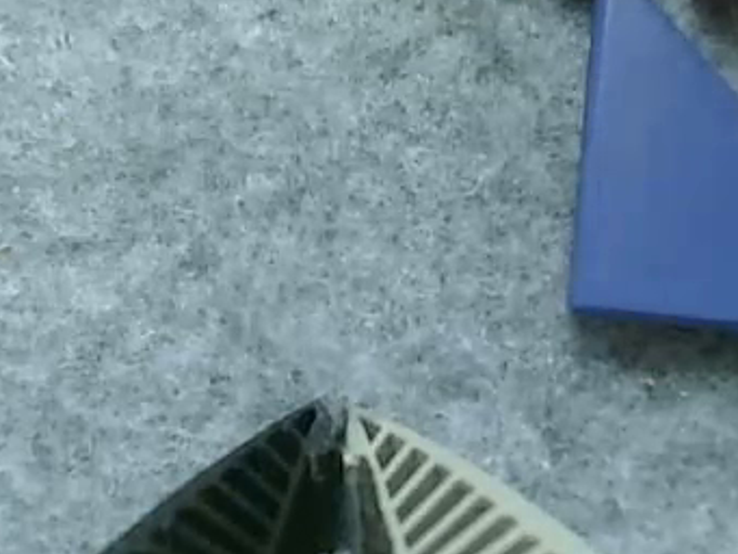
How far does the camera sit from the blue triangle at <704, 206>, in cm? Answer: 12.1 cm
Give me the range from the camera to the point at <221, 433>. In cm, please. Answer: 13.5 cm
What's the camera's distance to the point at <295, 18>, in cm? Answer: 13.8 cm
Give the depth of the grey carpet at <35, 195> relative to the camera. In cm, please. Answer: 13.9 cm
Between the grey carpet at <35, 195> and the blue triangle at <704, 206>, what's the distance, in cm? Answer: 9.1 cm
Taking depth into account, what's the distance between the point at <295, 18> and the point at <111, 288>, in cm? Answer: 4.6 cm
